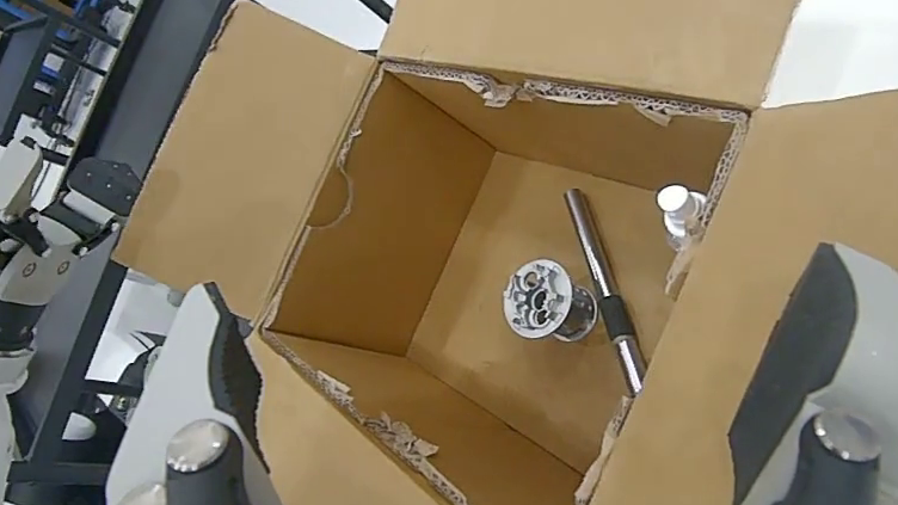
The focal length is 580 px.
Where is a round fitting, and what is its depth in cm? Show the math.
Location: (541, 299)
Edge pixels: (549, 259), (549, 336)
Size in pixels = 336 - 259 = 77 px
True size ≈ 5.5 cm
Distance = focal length · true size / size in pixels = 580 · 5.5 / 77 = 41.4 cm
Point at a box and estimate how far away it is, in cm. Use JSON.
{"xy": [594, 36], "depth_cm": 31.9}
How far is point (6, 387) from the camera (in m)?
0.415
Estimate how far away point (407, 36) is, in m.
0.428
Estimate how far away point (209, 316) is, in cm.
10.2
